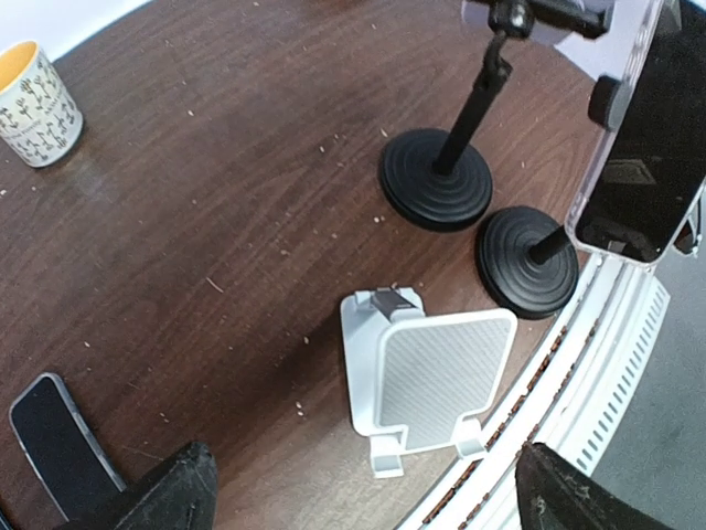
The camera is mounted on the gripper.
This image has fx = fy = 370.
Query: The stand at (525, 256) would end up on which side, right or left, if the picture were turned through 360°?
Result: right
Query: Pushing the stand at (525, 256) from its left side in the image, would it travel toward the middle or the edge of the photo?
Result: the edge
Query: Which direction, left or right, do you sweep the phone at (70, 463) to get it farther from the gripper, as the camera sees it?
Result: left
